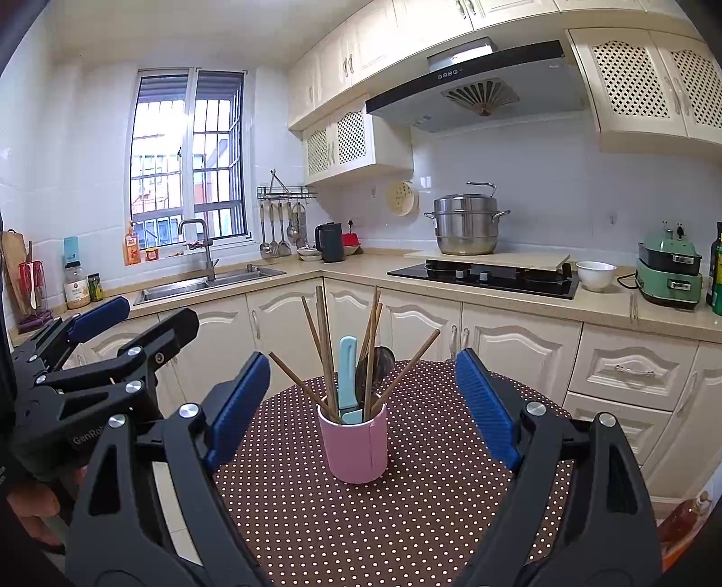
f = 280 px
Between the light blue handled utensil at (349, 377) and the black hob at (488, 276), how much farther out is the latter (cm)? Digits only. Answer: 56.8
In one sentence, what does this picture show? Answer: A kitchen with cream cabinets is seen past two black gripper arms with blue pads, with a cup of utensils standing on a spotted table in front.
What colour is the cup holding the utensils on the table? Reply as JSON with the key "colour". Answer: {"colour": "pink"}
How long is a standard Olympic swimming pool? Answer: An Olympic swimming pool is 50 metres long.
